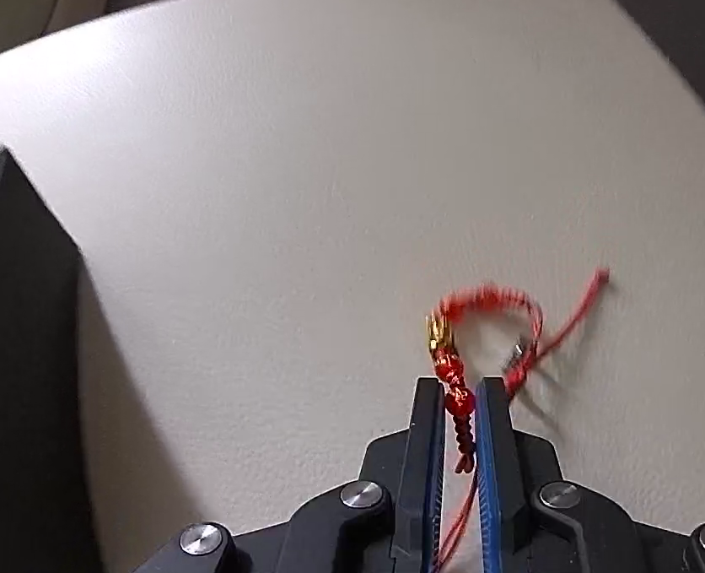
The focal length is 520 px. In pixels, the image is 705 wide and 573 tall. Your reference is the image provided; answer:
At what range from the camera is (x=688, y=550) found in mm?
56

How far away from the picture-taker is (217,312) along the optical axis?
0.161 m

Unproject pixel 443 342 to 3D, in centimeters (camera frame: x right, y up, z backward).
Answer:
(2.6, -1.6, -14.9)

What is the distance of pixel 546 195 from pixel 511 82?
2.37 inches

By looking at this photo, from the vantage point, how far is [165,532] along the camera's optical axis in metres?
0.130

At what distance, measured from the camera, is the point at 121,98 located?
20.5 centimetres

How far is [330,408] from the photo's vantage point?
0.146 meters

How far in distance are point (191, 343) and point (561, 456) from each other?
11.5cm

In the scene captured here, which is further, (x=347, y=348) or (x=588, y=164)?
(x=588, y=164)

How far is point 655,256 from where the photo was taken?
161mm

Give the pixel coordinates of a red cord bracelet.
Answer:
(492,320)

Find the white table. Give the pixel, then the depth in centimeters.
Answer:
[301,145], 18.9 centimeters

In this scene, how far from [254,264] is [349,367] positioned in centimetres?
4.6

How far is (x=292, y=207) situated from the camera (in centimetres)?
17.6

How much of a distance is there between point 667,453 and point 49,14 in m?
0.744

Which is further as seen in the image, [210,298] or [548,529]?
[210,298]

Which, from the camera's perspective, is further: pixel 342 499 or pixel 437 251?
pixel 437 251

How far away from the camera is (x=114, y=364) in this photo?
0.154 m

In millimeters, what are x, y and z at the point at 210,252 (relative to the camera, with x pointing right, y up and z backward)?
(-48, 11, -170)
